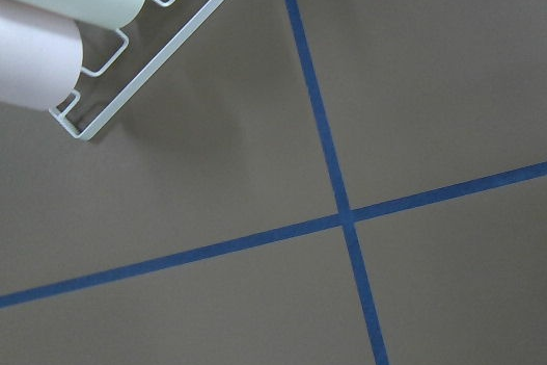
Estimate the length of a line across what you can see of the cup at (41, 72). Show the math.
Real span ≈ 6.7 cm
Endpoints: (41, 10), (41, 109)
Span in the image = 109 − 10 = 99 px
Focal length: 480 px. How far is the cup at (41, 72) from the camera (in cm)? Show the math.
Distance = focal length × real span ÷ span in the image = 480 × 6.7 ÷ 99 = 32.5 cm
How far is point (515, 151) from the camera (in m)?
0.369
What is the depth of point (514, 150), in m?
0.369
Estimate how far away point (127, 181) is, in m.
0.410
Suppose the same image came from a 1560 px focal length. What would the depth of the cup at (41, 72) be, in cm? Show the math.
Distance = focal length × real span ÷ span in the image = 1560 × 6.7 ÷ 99 = 105.6 cm
